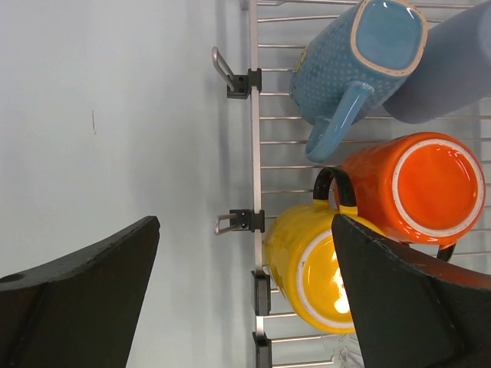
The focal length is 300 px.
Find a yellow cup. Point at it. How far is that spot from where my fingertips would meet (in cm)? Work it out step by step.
Where the fingertips would meet: pixel (244, 222), depth ≈ 14.9 cm
Yellow cup: pixel (299, 244), depth ≈ 20.0 cm
Ahead = object depth − fingertip depth = 20.0 − 14.9 = 5.1 cm
Right of the fingertips ≈ 3.6 cm
Down from the fingertips ≈ 2.1 cm
Distance = √(ahead² + right² + down²) = √(5.1² + 3.6² + 2.1²) = 6.6 cm
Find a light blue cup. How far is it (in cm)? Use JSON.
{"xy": [360, 59], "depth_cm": 18.8}
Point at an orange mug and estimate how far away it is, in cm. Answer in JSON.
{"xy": [420, 185], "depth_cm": 21.2}
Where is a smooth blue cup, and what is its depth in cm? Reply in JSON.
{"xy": [450, 78], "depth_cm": 22.3}
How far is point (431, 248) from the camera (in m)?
0.336
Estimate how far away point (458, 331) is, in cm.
6.1
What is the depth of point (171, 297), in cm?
31.1
